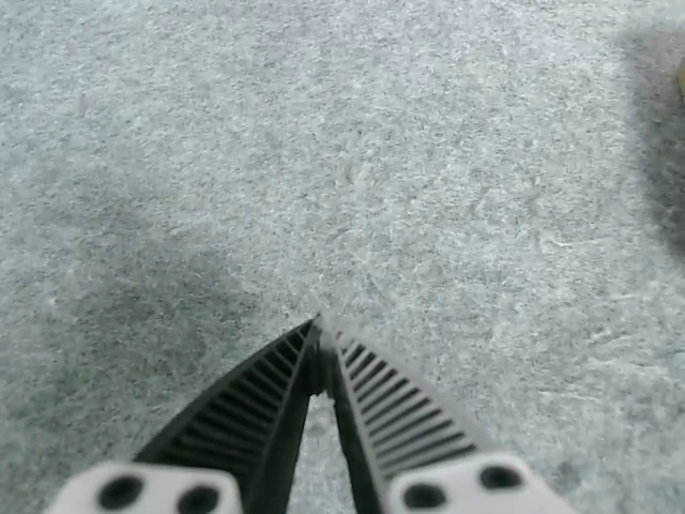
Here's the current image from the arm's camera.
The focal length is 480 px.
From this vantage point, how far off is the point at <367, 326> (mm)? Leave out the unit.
212
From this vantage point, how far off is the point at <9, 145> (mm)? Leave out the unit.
262
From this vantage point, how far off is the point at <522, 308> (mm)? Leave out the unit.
214
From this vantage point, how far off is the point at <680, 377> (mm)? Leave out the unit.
200
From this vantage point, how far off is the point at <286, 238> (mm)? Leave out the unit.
232
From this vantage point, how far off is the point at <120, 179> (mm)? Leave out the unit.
250
